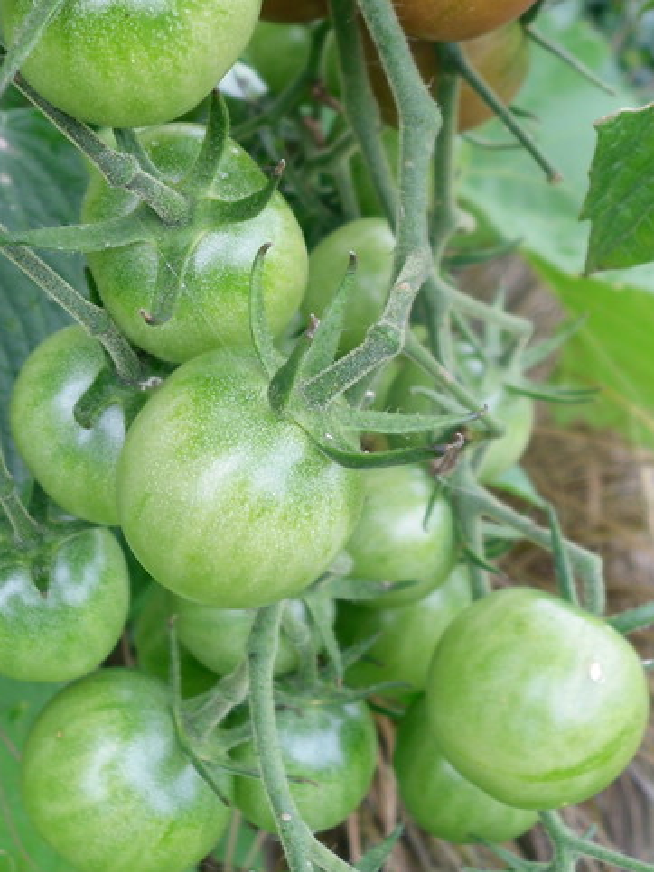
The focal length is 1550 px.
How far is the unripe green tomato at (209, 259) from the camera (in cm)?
24.7
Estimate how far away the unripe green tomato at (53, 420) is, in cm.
26.3
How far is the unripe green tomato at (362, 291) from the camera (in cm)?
30.9
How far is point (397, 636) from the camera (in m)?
0.332
